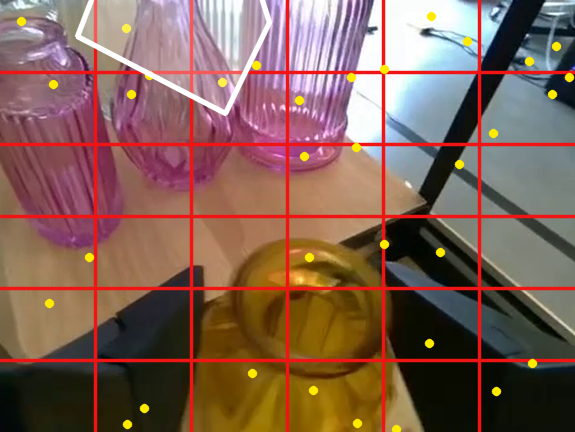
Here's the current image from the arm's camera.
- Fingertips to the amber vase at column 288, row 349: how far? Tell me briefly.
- 2.2 centimeters.
